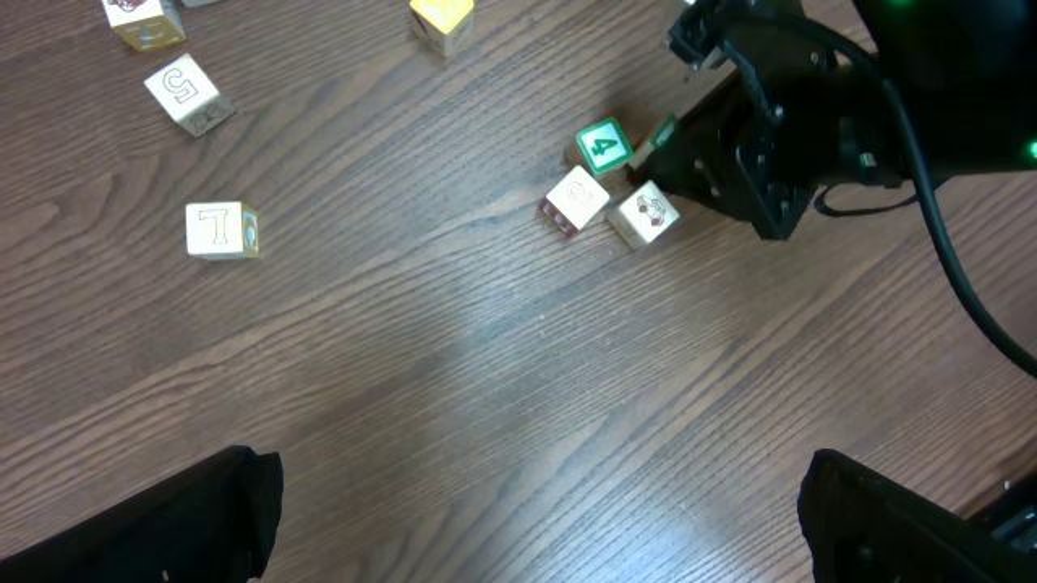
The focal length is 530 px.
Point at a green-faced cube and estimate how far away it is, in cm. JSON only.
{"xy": [603, 143], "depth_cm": 33.5}
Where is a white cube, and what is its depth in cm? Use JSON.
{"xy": [182, 88], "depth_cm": 30.1}
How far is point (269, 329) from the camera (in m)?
0.331
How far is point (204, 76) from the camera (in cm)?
30.2
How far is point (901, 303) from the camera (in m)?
0.391
